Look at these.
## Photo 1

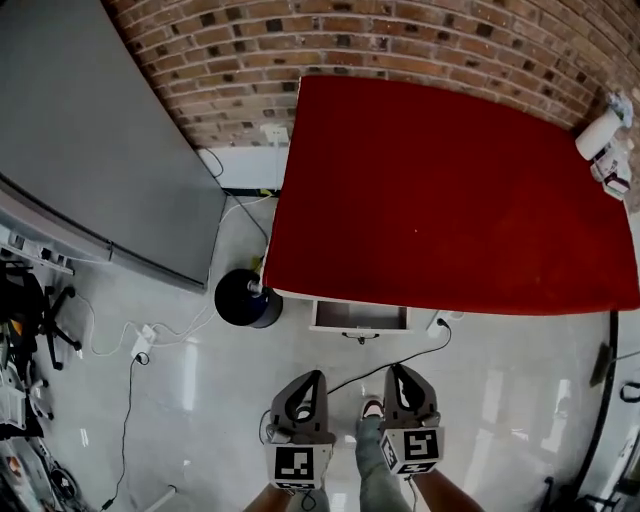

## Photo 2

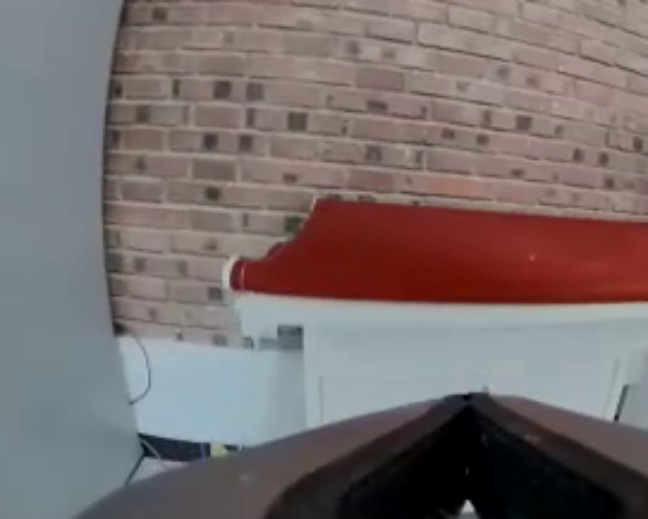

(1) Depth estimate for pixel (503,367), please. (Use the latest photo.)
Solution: 29.1 centimetres.
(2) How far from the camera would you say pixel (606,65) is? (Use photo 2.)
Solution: 65.8 centimetres.
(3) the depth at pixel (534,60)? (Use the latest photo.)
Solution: 68.7 centimetres.
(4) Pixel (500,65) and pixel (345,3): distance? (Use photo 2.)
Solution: 39.6 centimetres.
